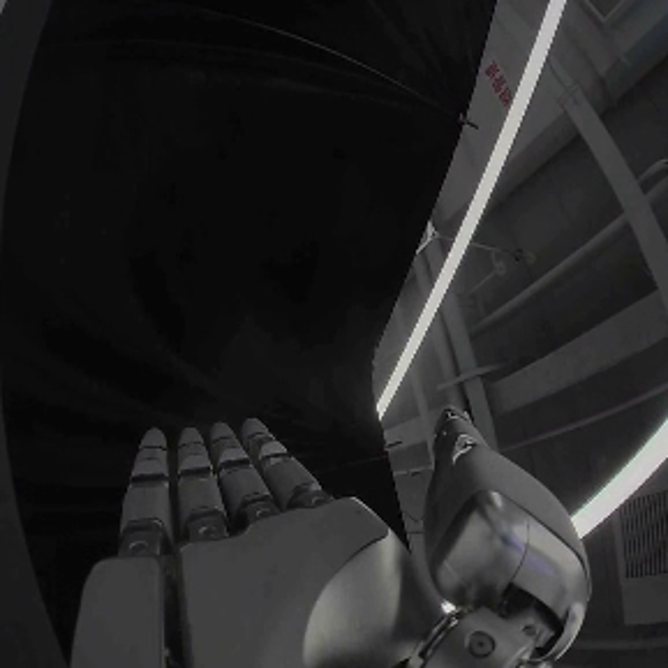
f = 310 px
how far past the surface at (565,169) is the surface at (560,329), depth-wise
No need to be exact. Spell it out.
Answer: Twenty-nine centimetres.
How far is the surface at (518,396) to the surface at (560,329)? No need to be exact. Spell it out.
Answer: Sixty-one centimetres.
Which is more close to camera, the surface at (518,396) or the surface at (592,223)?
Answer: The surface at (592,223).
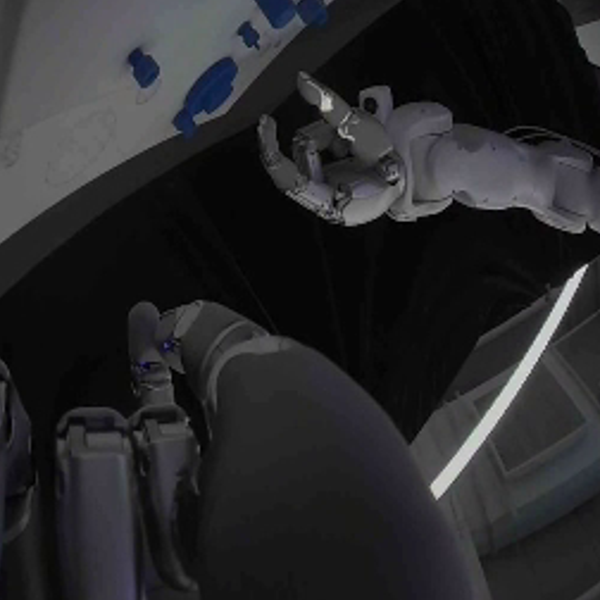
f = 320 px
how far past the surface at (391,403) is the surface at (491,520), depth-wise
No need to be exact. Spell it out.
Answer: Sixty-six centimetres.
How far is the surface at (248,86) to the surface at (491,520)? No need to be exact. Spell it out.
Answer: Two hundred sixty centimetres.
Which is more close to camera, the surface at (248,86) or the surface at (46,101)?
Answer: The surface at (46,101).
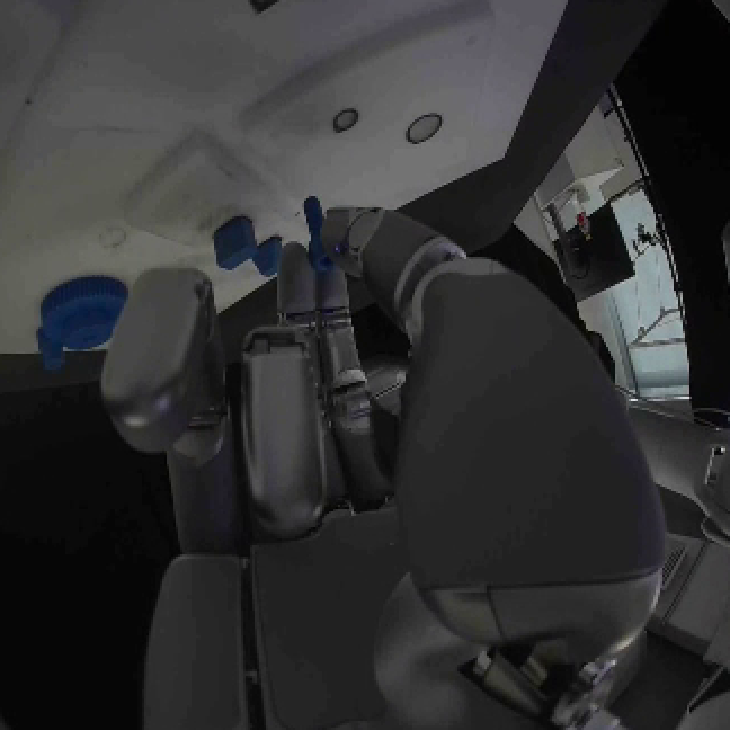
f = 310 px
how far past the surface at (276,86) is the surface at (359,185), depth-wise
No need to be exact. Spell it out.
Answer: Nine centimetres.
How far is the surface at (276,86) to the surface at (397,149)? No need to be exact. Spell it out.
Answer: Eight centimetres.
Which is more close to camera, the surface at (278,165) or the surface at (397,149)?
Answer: The surface at (278,165).
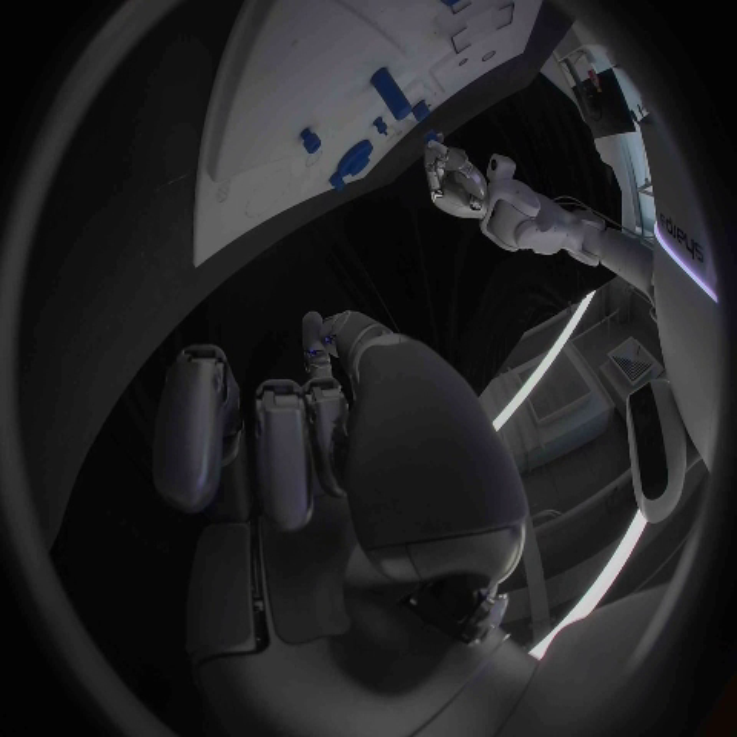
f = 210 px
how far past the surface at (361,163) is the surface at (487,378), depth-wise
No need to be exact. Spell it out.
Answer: One hundred thirteen centimetres.
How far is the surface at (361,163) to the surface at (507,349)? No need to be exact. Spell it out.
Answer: One hundred forty-eight centimetres.
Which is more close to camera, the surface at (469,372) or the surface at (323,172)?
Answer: The surface at (323,172).
